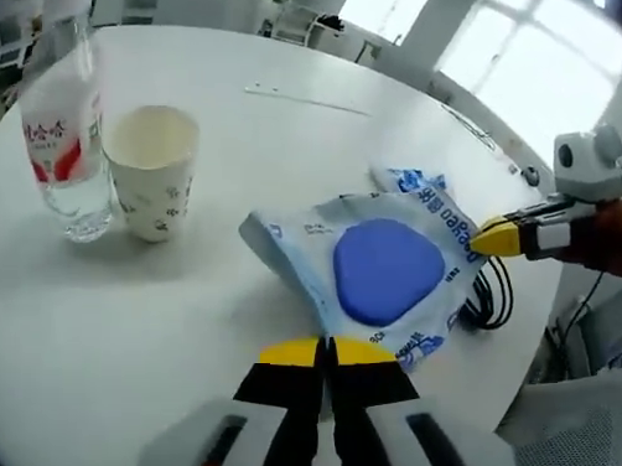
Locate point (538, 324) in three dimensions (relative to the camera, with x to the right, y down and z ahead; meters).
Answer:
(0.375, 0.160, 0.294)

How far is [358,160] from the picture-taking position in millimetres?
368

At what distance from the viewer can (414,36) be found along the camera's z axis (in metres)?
2.320

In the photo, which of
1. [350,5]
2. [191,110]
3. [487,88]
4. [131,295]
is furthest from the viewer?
[350,5]

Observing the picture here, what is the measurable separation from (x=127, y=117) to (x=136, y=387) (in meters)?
0.168

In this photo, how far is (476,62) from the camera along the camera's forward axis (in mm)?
1863

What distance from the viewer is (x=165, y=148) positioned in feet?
0.480

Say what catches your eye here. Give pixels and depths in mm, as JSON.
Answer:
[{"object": "wipes pack", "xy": [384, 270], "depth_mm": 165}]

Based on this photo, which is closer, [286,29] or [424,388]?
[424,388]

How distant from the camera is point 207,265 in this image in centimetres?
18.1

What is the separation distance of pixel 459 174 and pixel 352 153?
1.079 feet

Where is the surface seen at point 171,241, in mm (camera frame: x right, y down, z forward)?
(-107, 7, 181)

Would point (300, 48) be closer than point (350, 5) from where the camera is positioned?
Yes

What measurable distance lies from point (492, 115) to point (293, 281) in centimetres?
271.4

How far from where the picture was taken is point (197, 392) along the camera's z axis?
0.408 feet

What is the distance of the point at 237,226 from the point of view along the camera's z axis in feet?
0.701

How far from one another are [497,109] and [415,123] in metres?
2.090

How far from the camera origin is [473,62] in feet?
6.190
